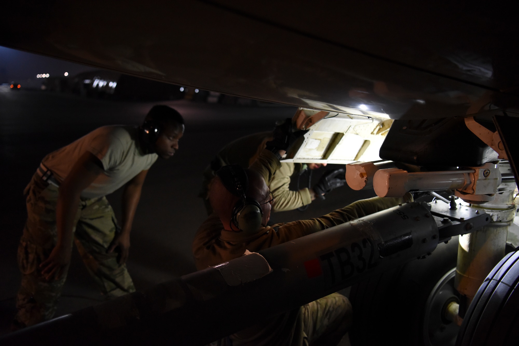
Judging by the image, how wide do you think the airman wearing headset at column 87, row 209 is?
Roughly 53 cm
Identify whichever of the airman wearing headset at column 87, row 209 and the military uniform sleeve at column 338, row 217 lies farther from the camera.
The airman wearing headset
the depth at the tan t-shirt at column 110, row 156?
Roughly 192 cm
Next, the distance between the tan t-shirt at column 110, row 156 and the airman wearing headset at column 87, row 209.
Roughly 37 cm
The camouflage uniform trousers at column 45, row 241 — depth?
Roughly 197 cm
